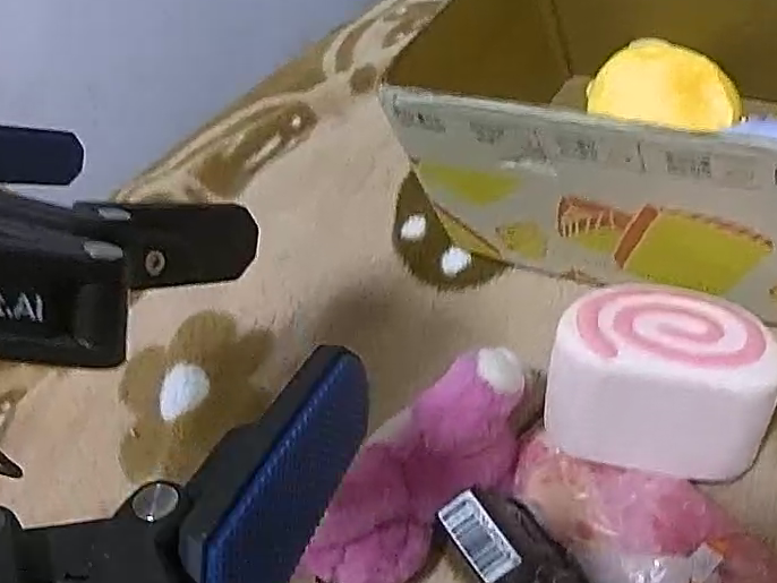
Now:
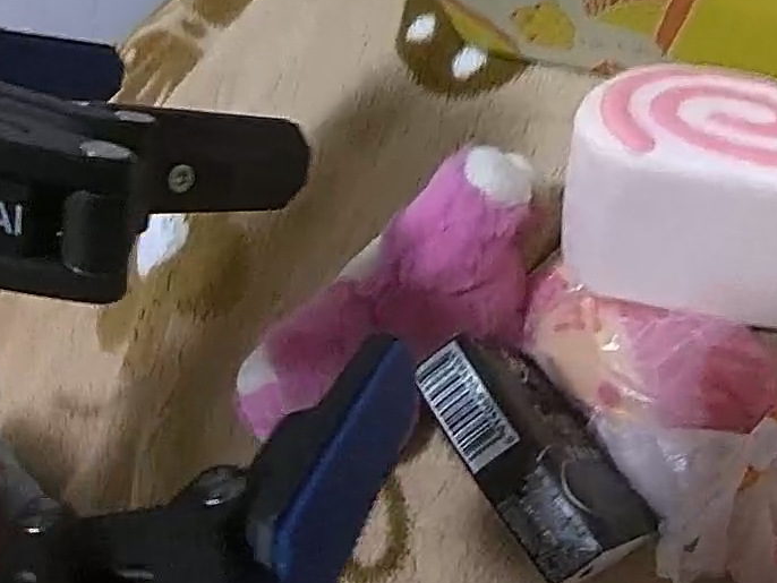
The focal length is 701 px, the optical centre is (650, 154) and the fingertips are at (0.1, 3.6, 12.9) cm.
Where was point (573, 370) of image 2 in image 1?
[555, 512]
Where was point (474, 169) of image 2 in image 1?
[483, 367]
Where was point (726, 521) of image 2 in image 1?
out of view
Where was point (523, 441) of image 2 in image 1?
[524, 561]
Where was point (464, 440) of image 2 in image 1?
[480, 561]
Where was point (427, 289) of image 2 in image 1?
[446, 453]
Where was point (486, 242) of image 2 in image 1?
[491, 420]
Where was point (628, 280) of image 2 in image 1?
[596, 447]
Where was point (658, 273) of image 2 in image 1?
[619, 442]
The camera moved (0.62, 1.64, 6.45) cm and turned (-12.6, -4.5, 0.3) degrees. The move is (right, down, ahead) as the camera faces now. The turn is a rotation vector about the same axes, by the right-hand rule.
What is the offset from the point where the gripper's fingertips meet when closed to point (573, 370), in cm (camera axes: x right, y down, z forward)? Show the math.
In image 1: (555, 512)
Lens distortion: too large to triangulate
Estimated depth ≈ 17.6 cm
Right of the camera ≈ -2.0 cm
Down from the camera ≈ 5.6 cm
From the fingertips = (right, down, depth) - fingertips = (-2.0, 5.6, 17.6) - (0.1, 3.6, 12.9) = (-2.1, 2.0, 4.7) cm
If I closed now, would that point be between the fingertips? no
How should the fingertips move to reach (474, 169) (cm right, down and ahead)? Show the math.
In image 1: (483, 367)
Lens distortion: too large to triangulate
Estimated depth ≈ 16.6 cm
Right of the camera = (x - centre x) · depth / focal length = (474 - 650) · 16.6 / 701 = -4.2 cm
Down from the camera = (y - centre y) · depth / focal length = (169 - 154) · 16.6 / 701 = 0.4 cm
From the fingertips = (right, down, depth) - fingertips = (-4.2, 0.4, 16.6) - (0.1, 3.6, 12.9) = (-4.3, -3.2, 3.7) cm
If I closed now, would that point be between the fingertips? no
